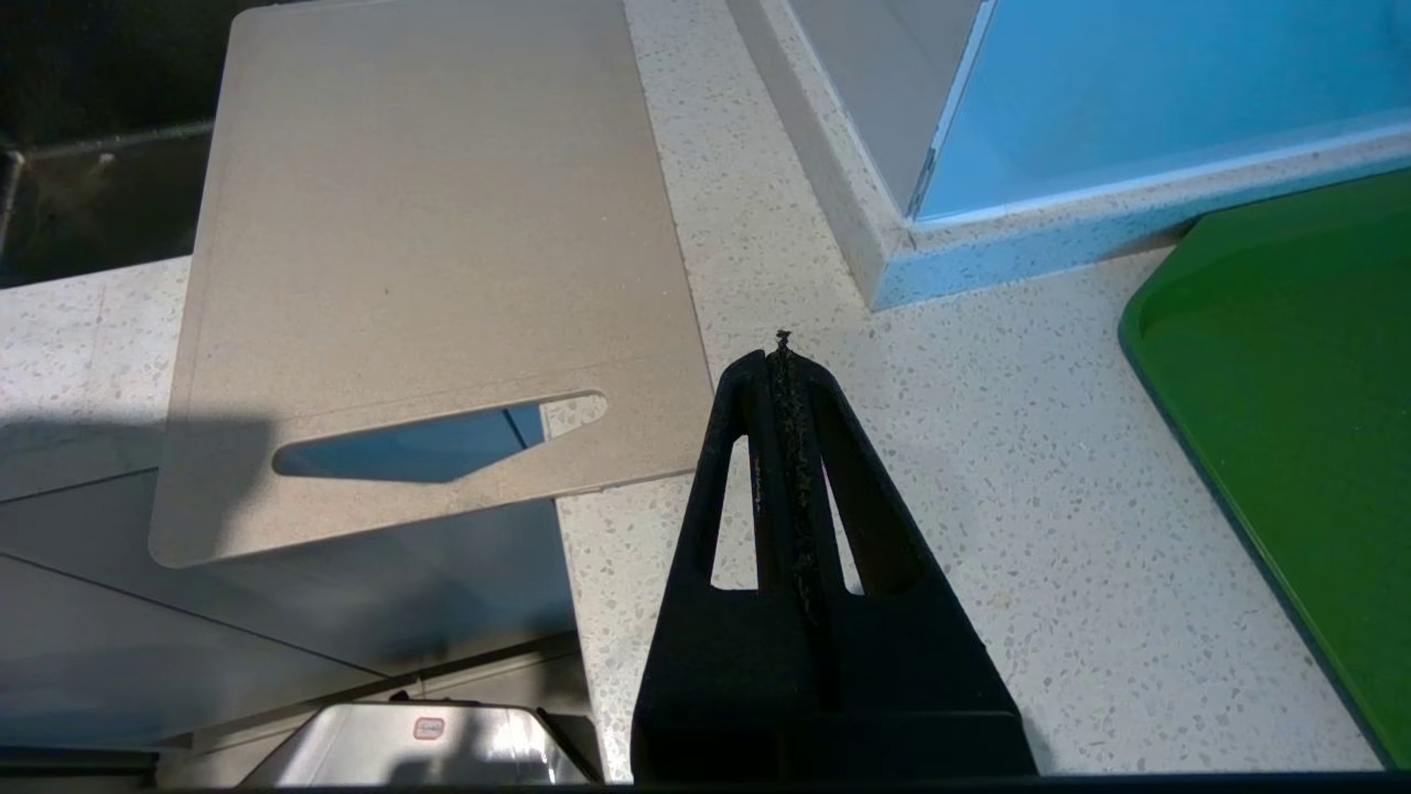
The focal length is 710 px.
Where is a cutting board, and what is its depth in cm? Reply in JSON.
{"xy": [430, 254], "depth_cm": 37.4}
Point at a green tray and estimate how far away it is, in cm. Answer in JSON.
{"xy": [1301, 419], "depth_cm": 33.2}
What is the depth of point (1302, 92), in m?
0.312
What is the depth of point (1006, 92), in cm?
27.0
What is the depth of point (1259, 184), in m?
0.347
